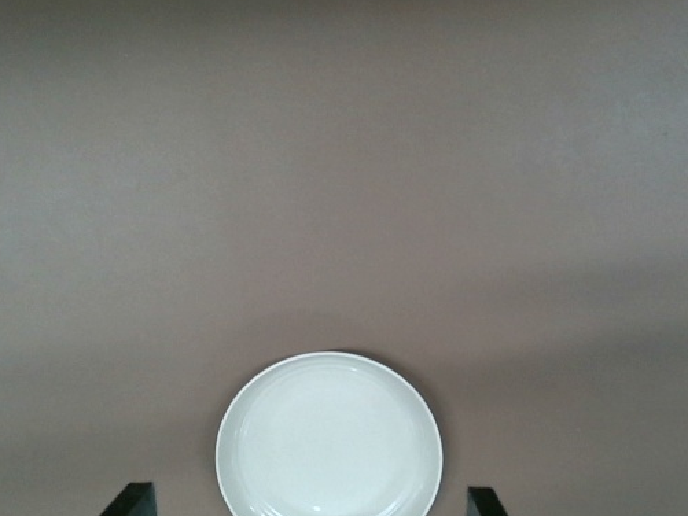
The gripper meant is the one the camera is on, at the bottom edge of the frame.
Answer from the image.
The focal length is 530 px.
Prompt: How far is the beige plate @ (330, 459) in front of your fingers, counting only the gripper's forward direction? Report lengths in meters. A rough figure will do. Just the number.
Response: 0.30

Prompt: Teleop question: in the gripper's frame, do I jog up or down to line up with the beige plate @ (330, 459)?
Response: down

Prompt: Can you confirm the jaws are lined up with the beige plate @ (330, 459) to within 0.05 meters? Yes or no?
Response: No.

